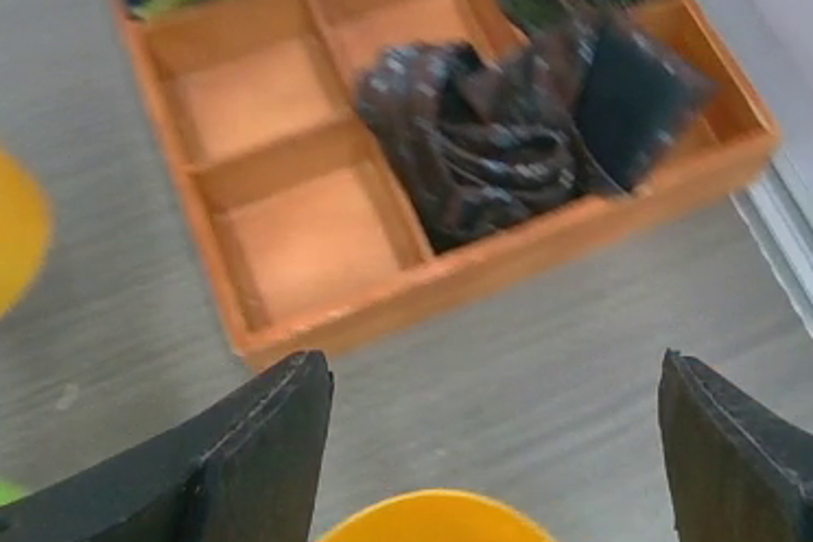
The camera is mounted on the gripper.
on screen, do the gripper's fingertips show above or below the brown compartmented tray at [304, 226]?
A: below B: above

A: below

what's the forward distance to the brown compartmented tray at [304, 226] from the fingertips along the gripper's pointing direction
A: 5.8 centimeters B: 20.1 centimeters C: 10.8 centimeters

B: 20.1 centimeters

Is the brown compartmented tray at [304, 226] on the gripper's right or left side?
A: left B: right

A: left

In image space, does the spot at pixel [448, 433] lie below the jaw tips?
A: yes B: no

A: yes

